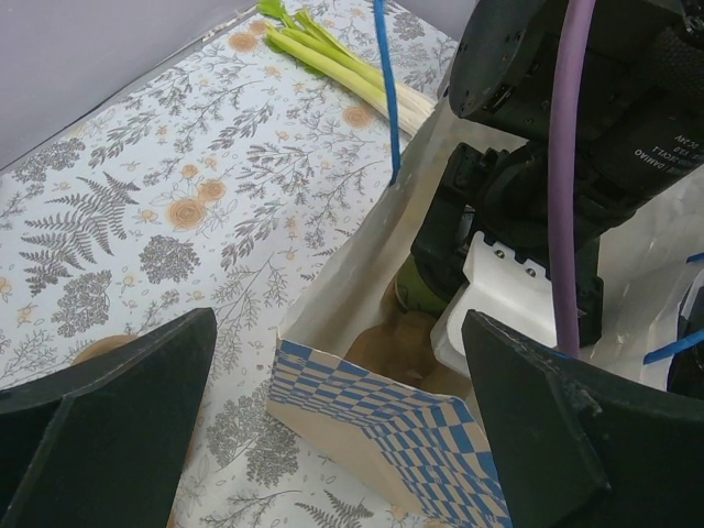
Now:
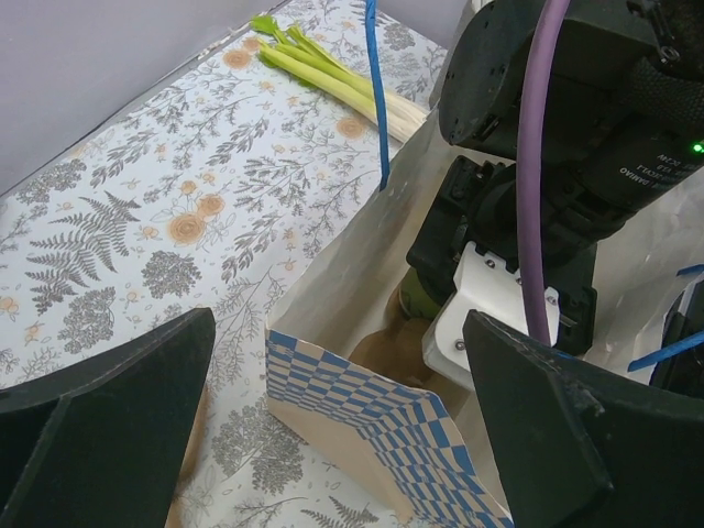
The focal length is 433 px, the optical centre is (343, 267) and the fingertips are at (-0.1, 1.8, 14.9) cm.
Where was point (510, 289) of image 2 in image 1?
[521, 280]
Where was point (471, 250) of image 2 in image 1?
[479, 240]
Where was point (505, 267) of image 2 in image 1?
[514, 257]
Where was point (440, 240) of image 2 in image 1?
[445, 230]
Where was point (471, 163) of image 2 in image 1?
[473, 150]
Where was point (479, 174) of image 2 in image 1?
[482, 162]
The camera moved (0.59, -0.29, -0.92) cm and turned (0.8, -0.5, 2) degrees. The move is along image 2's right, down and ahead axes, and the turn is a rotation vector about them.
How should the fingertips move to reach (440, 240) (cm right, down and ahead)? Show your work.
Same point in image 1: (445, 230)
Lens distortion: small
Without the rotation = (445, 230) rotated by (-0.8, 0.5, -2) degrees = (448, 232)
Parallax in x = 448 − 440 = 8 px, too small to triangulate
Depth by eye ≈ 26.8 cm
Right of the camera = (x − centre x) × depth ÷ focal length = (440 − 343) × 26.8 ÷ 433 = 6.0 cm
Down from the camera = (y − centre y) × depth ÷ focal length = (240 − 267) × 26.8 ÷ 433 = -1.7 cm
Offset = (right, down, depth) − fingertips = (6.0, -1.7, 26.8) − (-0.1, 1.8, 14.9) = (6.1, -3.5, 11.9) cm
Between the fingers? no
